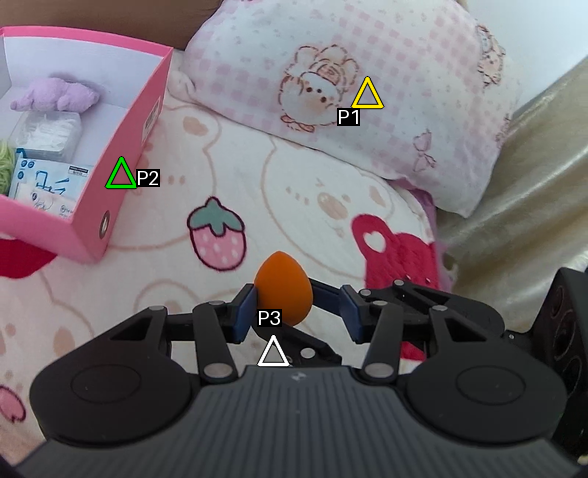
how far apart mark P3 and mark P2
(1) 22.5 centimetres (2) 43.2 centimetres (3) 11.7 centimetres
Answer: (1)
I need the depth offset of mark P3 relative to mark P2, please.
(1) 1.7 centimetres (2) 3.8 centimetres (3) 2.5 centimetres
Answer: (2)
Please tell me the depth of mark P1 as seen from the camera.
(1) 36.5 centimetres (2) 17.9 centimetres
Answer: (1)
